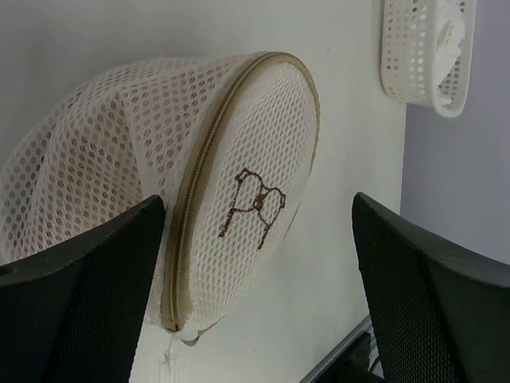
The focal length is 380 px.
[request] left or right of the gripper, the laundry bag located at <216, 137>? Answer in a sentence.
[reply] From the hand's current position, the laundry bag located at <216, 137> is to the left.
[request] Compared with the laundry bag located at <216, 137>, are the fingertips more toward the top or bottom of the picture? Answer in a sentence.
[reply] The fingertips are closer to the bottom edge than the laundry bag located at <216, 137>.
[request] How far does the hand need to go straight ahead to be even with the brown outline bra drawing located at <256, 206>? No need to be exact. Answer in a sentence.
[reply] The forward offset of the brown outline bra drawing located at <256, 206> from the gripper's fingertips along the gripper's pointing direction is 3 cm.
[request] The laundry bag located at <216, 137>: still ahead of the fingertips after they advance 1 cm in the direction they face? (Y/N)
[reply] Y
